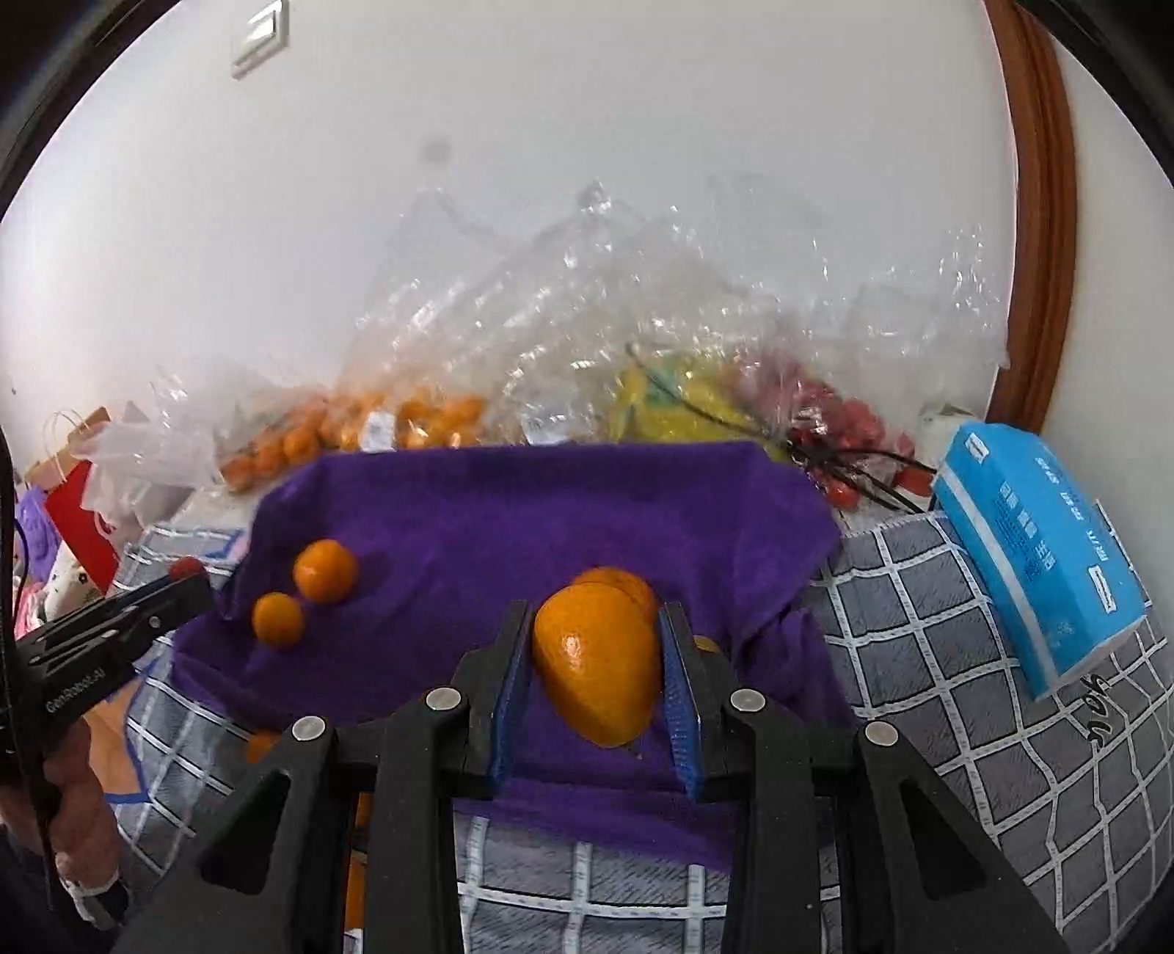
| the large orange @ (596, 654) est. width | 2.9 cm |
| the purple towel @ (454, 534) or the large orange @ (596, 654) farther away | the purple towel |
